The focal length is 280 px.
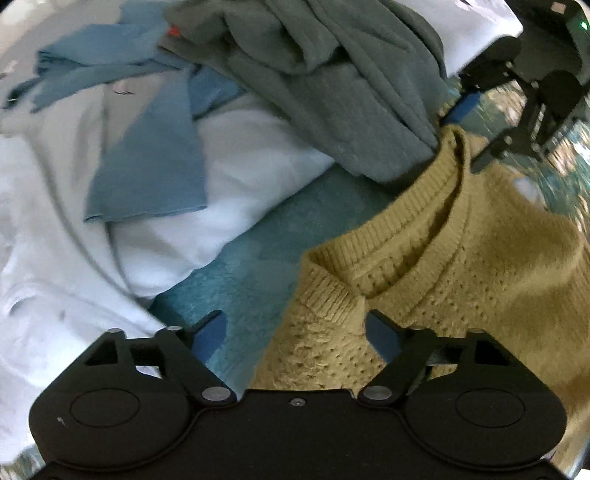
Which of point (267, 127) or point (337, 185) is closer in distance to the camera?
point (267, 127)

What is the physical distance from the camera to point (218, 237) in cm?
17.8

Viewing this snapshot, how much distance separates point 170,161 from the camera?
0.160 meters

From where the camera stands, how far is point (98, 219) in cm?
13.7

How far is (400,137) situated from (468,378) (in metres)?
0.159

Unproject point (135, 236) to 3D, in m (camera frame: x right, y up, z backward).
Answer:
(-0.101, 0.006, -0.149)

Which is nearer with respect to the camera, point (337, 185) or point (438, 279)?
point (438, 279)

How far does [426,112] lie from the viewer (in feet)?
0.556

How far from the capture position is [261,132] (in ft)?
0.611

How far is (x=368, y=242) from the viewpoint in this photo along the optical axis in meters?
0.180

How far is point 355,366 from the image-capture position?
0.544ft

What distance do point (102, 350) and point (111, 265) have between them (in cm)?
9.0

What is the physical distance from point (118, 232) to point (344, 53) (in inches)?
7.83

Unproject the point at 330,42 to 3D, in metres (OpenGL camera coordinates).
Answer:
(0.022, 0.146, -0.157)

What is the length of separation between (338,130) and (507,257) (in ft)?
0.613

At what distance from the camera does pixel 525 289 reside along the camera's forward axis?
0.189 meters

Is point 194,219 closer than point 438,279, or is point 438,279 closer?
point 194,219

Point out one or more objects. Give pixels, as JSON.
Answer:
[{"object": "small green indicator light", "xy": [583, 25]}]
